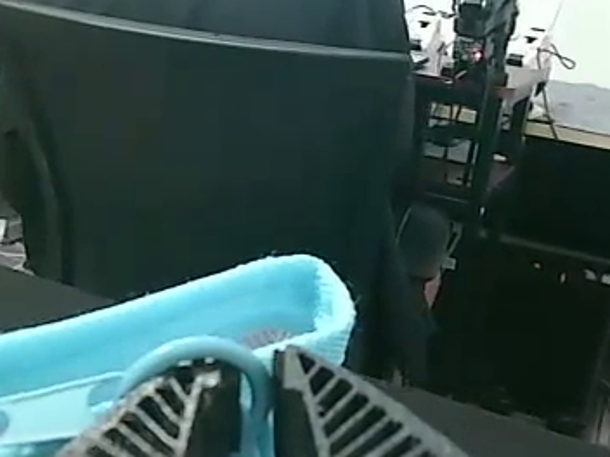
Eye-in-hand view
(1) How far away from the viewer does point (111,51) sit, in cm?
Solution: 78.4
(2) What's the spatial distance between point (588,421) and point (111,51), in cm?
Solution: 126.4
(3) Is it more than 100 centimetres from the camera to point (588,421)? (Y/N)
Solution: Y
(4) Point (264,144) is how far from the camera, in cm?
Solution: 78.9
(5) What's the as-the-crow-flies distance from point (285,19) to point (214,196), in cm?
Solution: 20.2
